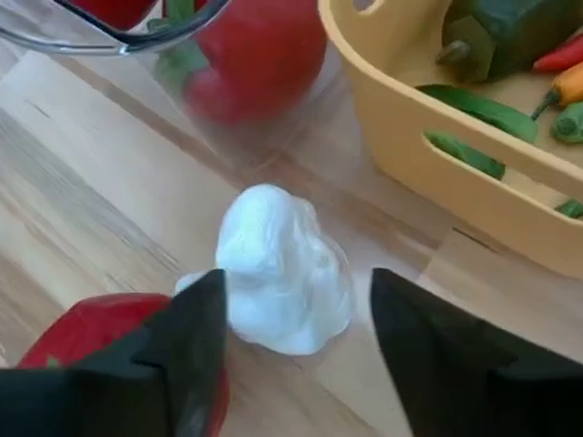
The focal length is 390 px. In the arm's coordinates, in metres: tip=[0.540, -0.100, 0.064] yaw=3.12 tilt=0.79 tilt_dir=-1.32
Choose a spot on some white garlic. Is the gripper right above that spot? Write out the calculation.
White garlic: pixel (277, 262)
Spot straight below the gripper: (313, 303)
Offset right in the picture ≈ -0.007 m
Offset up in the picture ≈ 0.009 m
Picture right, in the arm's axes = (cos(yaw), sin(yaw)) = (cos(3.12), sin(3.12)) = (-1.000, 0.022)
Picture up, in the arm's axes = (-sin(yaw), cos(yaw)) = (-0.022, -1.000)
Move = offset right × picture right + offset up × picture up = -0.007 × (-1.000, 0.022) + 0.009 × (-0.022, -1.000) = (0.007, -0.009) m
New position = tip + move = (0.540, -0.100) + (0.007, -0.009) = (0.547, -0.109) m
Length of the move = √(0.007² + (-0.009)²) = 0.011 m
Lined up (within 0.02 m)? 0.011 < 0.02, so yes
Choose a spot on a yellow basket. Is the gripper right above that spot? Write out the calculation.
Yellow basket: pixel (441, 158)
Spot straight below the gripper: (313, 303)
Offset right in the picture ≈ 0.043 m
Offset up in the picture ≈ 0.037 m
Picture right, in the arm's axes = (cos(yaw), sin(yaw)) = (cos(3.12), sin(3.12)) = (-1.000, 0.022)
Picture up, in the arm's axes = (-sin(yaw), cos(yaw)) = (-0.022, -1.000)
Move = offset right × picture right + offset up × picture up = 0.043 × (-1.000, 0.022) + 0.037 × (-0.022, -1.000) = (-0.044, -0.036) m
New position = tip + move = (0.540, -0.100) + (-0.044, -0.036) = (0.496, -0.136) m
Length of the move = √((-0.044)² + (-0.036)²) = 0.057 m
Lined up (within 0.02 m)? 0.057 ≥ 0.02, so no
